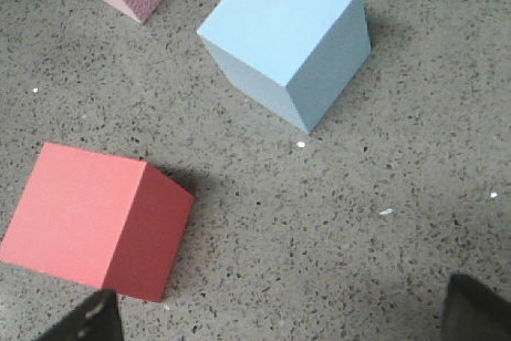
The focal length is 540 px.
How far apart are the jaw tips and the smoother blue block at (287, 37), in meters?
about 0.174 meters
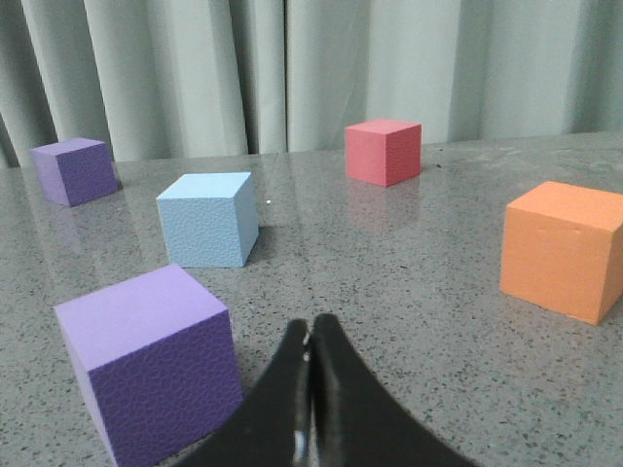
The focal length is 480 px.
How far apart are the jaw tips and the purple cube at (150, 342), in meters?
about 0.106 meters
